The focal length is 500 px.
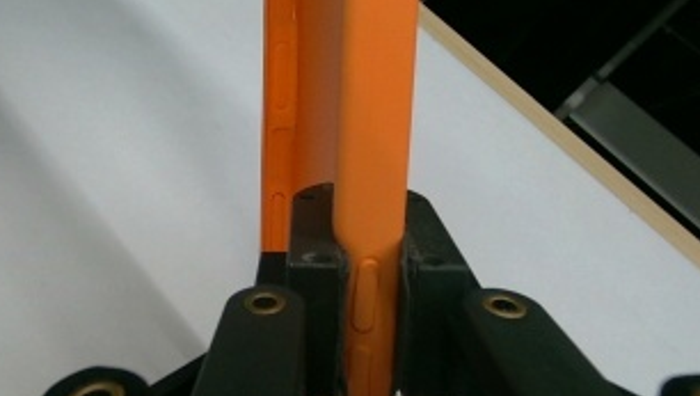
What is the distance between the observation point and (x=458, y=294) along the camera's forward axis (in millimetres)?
73

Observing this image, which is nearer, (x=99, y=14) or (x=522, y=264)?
(x=99, y=14)

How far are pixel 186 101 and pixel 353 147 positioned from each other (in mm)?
187

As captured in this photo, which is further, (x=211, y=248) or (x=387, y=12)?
(x=211, y=248)

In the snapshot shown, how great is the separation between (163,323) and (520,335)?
137mm

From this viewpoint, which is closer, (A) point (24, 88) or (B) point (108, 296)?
(B) point (108, 296)

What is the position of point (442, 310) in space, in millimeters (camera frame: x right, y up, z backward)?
(13, -16, -74)

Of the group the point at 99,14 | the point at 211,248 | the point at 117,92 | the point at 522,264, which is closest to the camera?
the point at 211,248

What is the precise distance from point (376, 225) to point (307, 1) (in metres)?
0.060

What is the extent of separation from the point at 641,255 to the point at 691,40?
4.325ft

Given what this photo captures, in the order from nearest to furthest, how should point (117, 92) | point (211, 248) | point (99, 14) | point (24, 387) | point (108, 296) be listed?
point (24, 387)
point (108, 296)
point (211, 248)
point (117, 92)
point (99, 14)

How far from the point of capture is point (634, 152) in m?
1.548

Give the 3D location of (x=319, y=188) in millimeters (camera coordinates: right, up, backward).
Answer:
(-6, 2, -99)

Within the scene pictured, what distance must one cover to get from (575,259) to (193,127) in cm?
23.1

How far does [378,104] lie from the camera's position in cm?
7.2

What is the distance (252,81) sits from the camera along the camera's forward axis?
0.270 m

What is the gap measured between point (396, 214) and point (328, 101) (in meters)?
0.033

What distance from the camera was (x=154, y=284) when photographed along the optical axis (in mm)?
174

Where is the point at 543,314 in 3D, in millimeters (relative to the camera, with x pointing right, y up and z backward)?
(25, -15, -69)

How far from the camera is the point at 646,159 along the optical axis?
60.50 inches

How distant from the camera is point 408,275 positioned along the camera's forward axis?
0.075 metres

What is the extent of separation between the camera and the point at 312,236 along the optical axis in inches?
3.13

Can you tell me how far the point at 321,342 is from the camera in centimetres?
7.5
